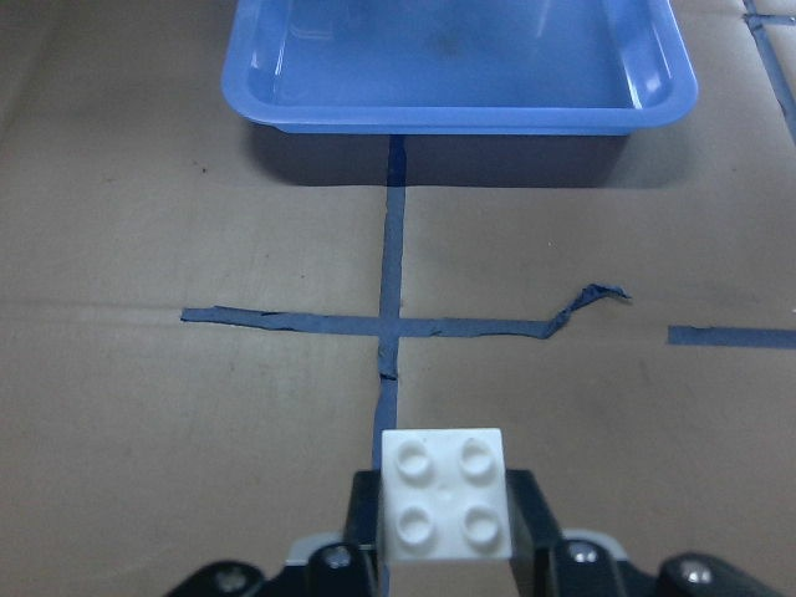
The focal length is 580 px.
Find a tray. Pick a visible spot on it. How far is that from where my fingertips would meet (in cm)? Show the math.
Where the fingertips would meet: pixel (443, 506), depth ~ 16.0 cm
Tray: pixel (413, 67), depth ~ 37.1 cm
Forward = object depth - fingertip depth = 37.1 - 16.0 = 21.1 cm
Right of the fingertips ~ -0.3 cm
Down from the fingertips ~ -20.6 cm
Total distance = sqrt(forward**2 + right**2 + down**2) = sqrt(21.1**2 + (-0.3)**2 + (-20.6)**2) = 29.5 cm
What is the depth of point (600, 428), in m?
0.257
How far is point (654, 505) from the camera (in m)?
0.242
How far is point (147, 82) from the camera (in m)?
0.366
